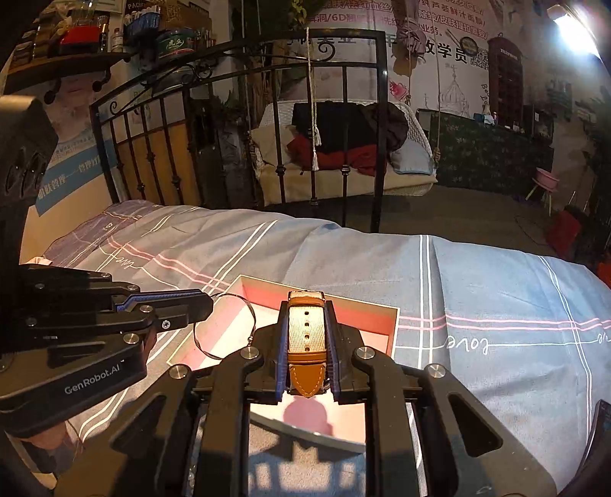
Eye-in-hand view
camera to the point at (x=364, y=284) distance pls
Round it.
About 32 cm.
State how much farther from the camera the point at (x=267, y=97) is than the point at (x=217, y=336). Round it.
About 142 cm.
The point at (x=381, y=186) vs the point at (x=320, y=196): is the first one nearer the camera? Answer yes or no.
Yes.
Determine whether the point at (x=202, y=358) is positioned farther from the camera than the point at (x=333, y=196). Answer yes or no.
No.
